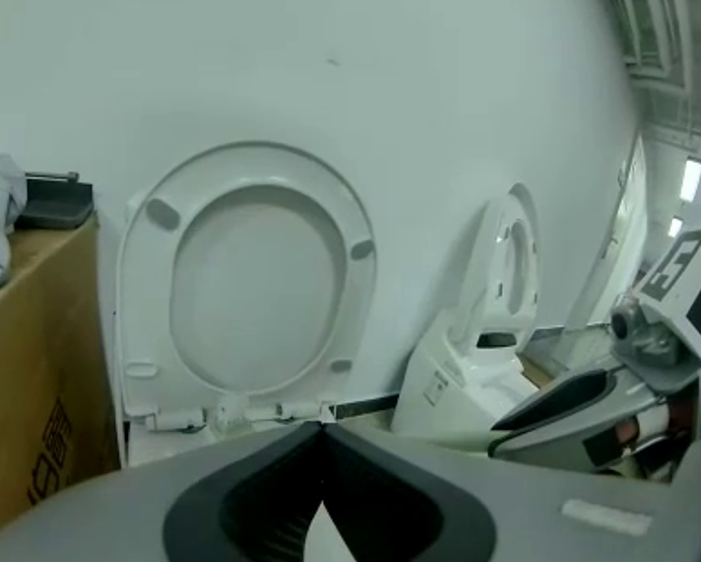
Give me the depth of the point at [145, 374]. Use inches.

11 in or so.

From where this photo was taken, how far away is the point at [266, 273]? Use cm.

I'd estimate 35 cm.

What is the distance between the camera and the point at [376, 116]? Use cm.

About 56 cm from the camera.

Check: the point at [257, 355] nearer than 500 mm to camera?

Yes

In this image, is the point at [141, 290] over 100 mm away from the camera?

Yes

